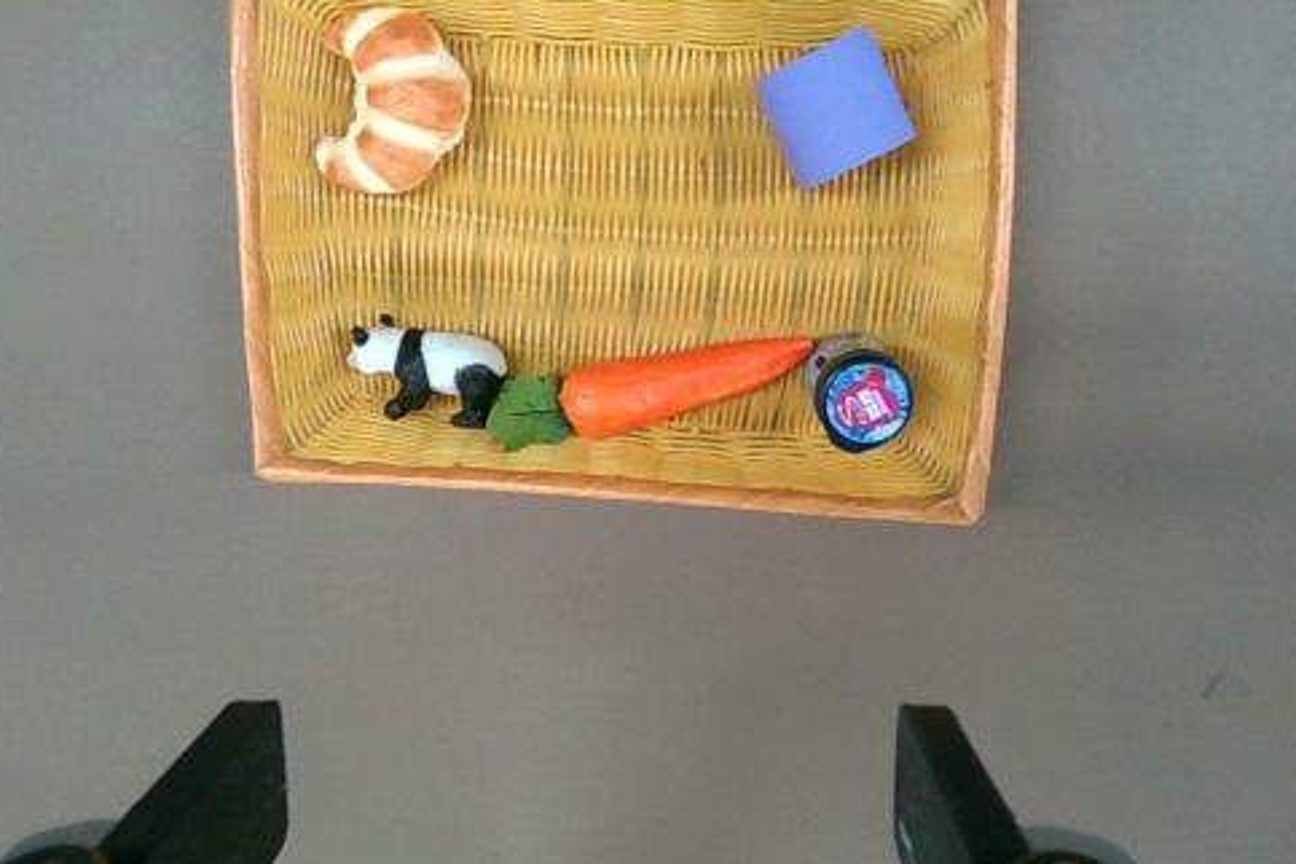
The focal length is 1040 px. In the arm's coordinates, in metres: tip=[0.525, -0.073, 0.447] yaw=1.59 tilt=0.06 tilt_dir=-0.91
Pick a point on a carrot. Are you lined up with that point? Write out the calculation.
Carrot: at (626, 395)
Spot straight below the gripper: (676, 390)
Gap right in the image ≈ -0.027 m
Gap up in the image ≈ -0.002 m
Image right, in the arm's axes = (cos(yaw), sin(yaw)) = (cos(1.59), sin(1.59)) = (-0.019, 1.000)
Image up, in the arm's axes = (-sin(yaw), cos(yaw)) = (-1.000, -0.019)
Move = gap right × image right + gap up × image up = -0.027 × (-0.019, 1.000) + (-0.002) × (-1.000, -0.019) = (0.003, -0.027) m
Target = tip + move = (0.525, -0.073) + (0.003, -0.027) = (0.528, -0.100) m
Distance to move = √(0.003² + (-0.027)²) = 0.027 m
Lined up (within 0.02 m)? 0.027 ≥ 0.02, so no
